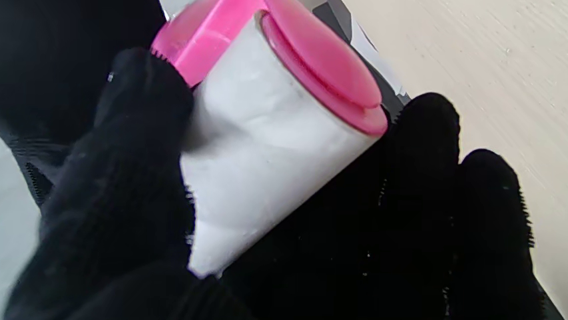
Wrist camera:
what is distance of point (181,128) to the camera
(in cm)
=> I'd estimate 8.5 centimeters.
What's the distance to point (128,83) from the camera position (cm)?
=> About 8.3 centimeters.
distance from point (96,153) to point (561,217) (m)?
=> It comes to 0.332 meters.
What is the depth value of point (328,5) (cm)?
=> I'd estimate 77.6 centimeters.
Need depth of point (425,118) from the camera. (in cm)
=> Estimated at 11.0 centimeters.
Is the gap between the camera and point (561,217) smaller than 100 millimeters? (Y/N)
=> N
